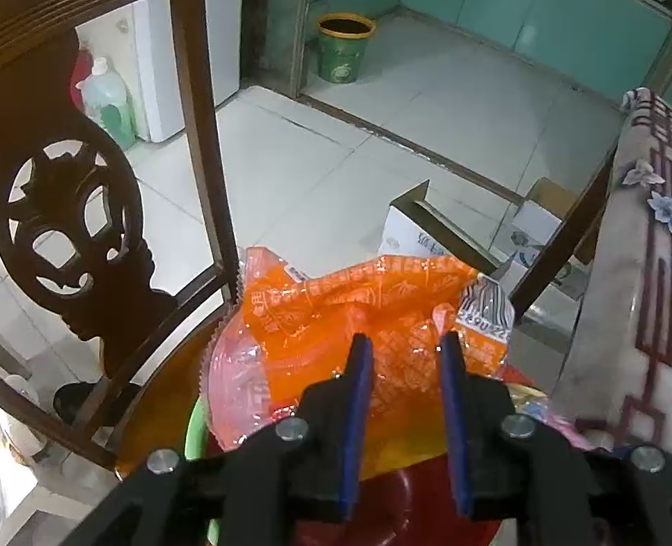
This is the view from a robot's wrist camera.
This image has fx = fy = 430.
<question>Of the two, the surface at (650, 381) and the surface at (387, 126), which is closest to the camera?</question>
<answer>The surface at (650, 381).</answer>
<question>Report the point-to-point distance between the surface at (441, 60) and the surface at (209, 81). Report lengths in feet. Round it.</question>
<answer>7 feet.</answer>
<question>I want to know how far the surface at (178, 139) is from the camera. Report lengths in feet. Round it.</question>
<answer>5 feet.</answer>
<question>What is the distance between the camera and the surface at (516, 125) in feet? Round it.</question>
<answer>6 feet.</answer>
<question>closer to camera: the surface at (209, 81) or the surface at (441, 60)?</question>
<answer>The surface at (209, 81).</answer>
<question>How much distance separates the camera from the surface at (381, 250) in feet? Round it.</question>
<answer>4 feet.</answer>
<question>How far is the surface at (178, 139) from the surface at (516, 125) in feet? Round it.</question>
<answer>5 feet.</answer>
